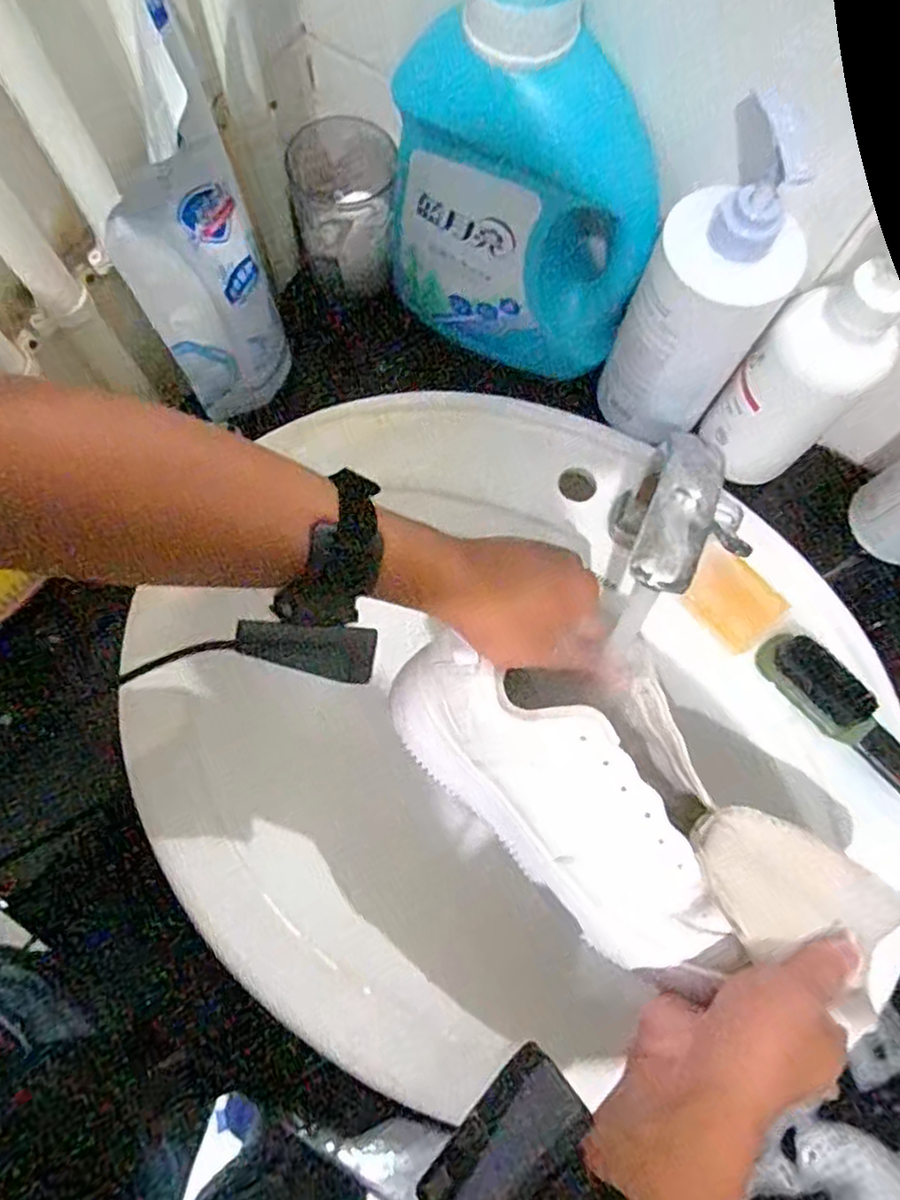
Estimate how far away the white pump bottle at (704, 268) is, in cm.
42.6
